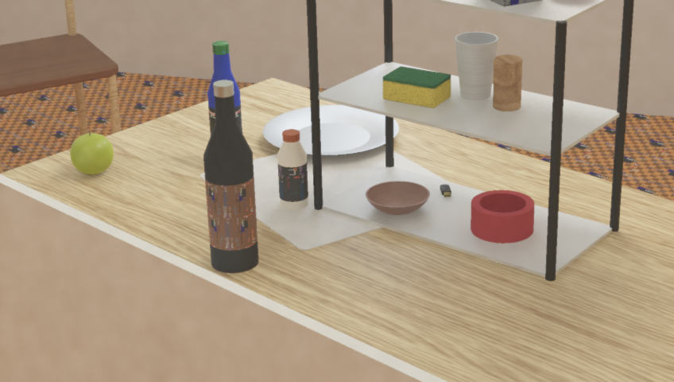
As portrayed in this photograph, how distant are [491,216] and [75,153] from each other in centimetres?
79.3

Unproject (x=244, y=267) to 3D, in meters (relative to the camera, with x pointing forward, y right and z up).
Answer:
(2.077, -0.145, -0.120)

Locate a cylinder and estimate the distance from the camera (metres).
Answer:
(507,83), 2.086 metres

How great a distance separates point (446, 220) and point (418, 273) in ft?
0.60

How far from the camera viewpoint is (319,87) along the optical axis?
516.4cm

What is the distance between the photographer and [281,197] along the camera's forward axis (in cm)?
228.2

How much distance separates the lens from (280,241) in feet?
7.13

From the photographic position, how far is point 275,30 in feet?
16.81

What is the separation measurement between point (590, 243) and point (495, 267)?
168 millimetres

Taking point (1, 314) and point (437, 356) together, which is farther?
point (1, 314)

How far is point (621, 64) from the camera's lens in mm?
2055

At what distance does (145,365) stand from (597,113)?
80.3cm

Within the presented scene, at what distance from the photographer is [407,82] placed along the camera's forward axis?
213.4 cm

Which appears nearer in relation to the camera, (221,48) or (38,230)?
(38,230)

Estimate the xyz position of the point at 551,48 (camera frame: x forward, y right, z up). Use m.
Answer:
(4.821, 0.780, 0.516)

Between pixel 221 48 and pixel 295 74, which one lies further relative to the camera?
pixel 295 74

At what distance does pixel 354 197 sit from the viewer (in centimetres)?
230.6

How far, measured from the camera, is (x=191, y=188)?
2.38 metres

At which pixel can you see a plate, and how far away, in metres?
(335, 129), 2.610 metres
